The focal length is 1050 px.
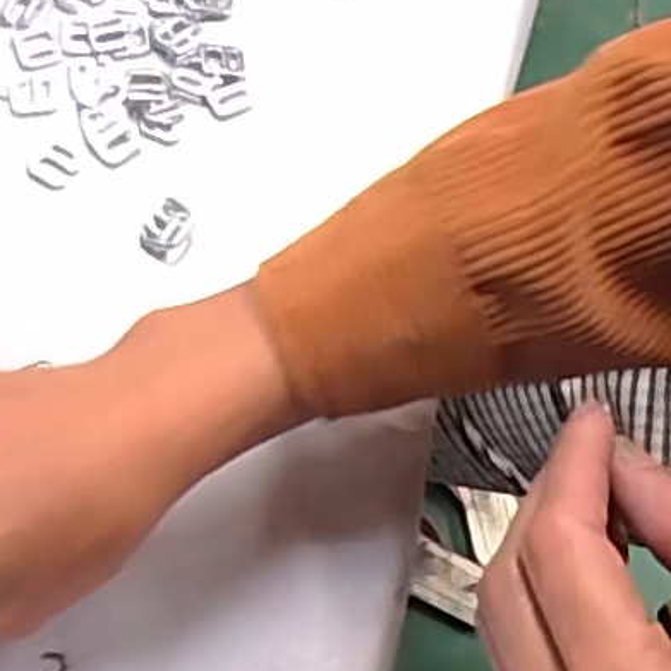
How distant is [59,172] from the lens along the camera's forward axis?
390mm

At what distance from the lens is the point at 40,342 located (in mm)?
362

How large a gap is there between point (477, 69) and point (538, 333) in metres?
0.195

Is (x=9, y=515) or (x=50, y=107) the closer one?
(x=9, y=515)

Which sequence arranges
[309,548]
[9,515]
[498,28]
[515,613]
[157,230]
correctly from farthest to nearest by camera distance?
1. [498,28]
2. [157,230]
3. [309,548]
4. [9,515]
5. [515,613]

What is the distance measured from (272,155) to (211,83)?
3.8 cm

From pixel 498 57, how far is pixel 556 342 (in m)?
0.196

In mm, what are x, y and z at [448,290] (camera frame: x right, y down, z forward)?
(28, -11, 266)

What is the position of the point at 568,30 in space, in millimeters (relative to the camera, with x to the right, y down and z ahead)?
(305, -402, 1431)

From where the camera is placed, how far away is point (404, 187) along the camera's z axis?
0.919 feet

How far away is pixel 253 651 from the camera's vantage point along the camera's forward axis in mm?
324

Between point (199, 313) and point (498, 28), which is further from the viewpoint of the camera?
point (498, 28)

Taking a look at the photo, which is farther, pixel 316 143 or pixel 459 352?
pixel 316 143

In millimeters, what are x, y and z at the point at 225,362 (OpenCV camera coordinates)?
(-28, 7, 264)

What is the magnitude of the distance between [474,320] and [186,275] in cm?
14.2

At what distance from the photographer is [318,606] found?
0.331m

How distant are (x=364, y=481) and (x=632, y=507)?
0.398ft

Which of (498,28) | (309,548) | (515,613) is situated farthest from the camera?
(498,28)

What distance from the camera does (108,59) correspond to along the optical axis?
40.9 centimetres

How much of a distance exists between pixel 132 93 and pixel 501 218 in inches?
7.65

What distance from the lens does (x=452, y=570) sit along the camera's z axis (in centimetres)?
110.8

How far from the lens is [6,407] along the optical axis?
270mm

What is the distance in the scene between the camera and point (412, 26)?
0.440m
